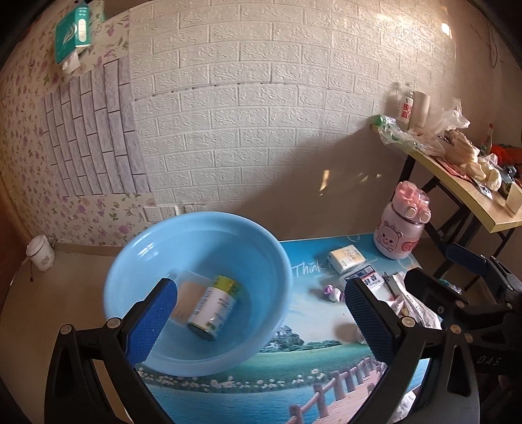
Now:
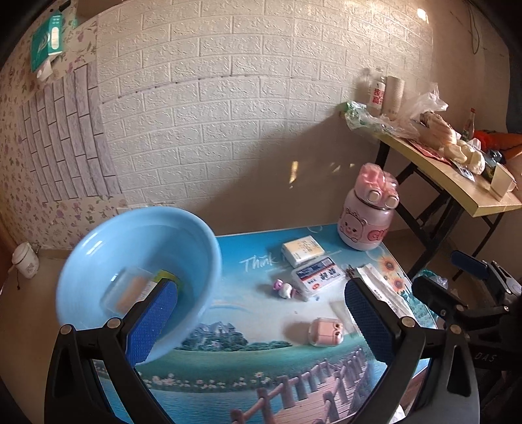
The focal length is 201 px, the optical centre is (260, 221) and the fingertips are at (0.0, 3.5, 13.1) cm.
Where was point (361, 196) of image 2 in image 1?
[400, 211]
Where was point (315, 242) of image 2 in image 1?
[357, 250]
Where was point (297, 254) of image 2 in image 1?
[343, 261]
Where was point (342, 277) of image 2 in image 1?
[381, 283]
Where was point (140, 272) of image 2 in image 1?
[193, 276]
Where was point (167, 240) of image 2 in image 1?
[221, 245]
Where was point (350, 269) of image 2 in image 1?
[385, 276]
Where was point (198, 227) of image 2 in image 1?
[261, 234]
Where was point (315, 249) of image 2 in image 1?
[358, 258]
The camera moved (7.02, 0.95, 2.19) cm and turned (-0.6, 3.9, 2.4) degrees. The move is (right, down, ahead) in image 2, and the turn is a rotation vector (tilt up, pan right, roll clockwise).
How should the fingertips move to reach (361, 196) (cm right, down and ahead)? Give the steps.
In image 1: (400, 211)
Lens distortion: too large to triangulate
Depth: about 31.7 cm
Right of the camera: about 17.6 cm
Down from the camera: about -4.4 cm
Offset = (right, down, depth) - fingertips = (17.6, -4.4, 31.7) - (0.0, 3.5, 13.1) = (17.6, -7.9, 18.6) cm
Between the fingers? no
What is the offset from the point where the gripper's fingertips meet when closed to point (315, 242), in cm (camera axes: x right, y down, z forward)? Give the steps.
In image 1: (357, 250)
Lens distortion: too large to triangulate
Depth: about 36.0 cm
Right of the camera: about 10.2 cm
Down from the camera: about 3.8 cm
Offset = (right, down, depth) - fingertips = (10.2, 3.8, 36.0) - (0.0, 3.5, 13.1) = (10.2, 0.3, 22.9) cm
Between the fingers? no
